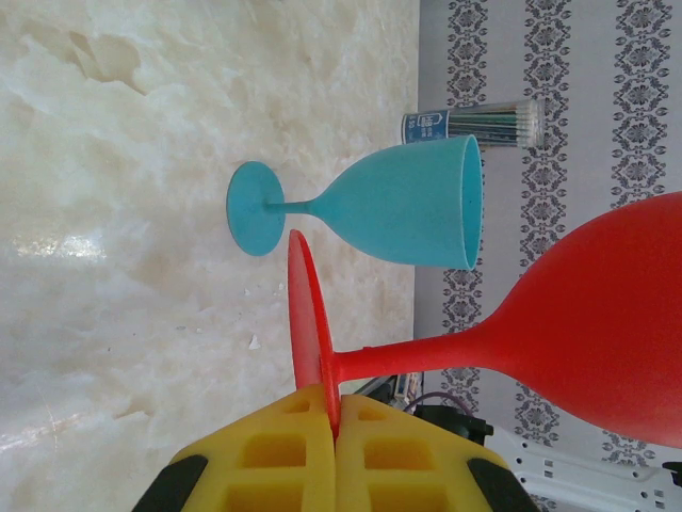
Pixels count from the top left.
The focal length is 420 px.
Q: Work out whether the surface at (64, 489) or the surface at (615, 101) is the more distant one.
A: the surface at (615, 101)
Q: Depth comparison between the surface at (338, 136) and the surface at (52, 206): which is farther?
A: the surface at (338, 136)
Q: distance from camera to the surface at (406, 83)?
A: 68 centimeters
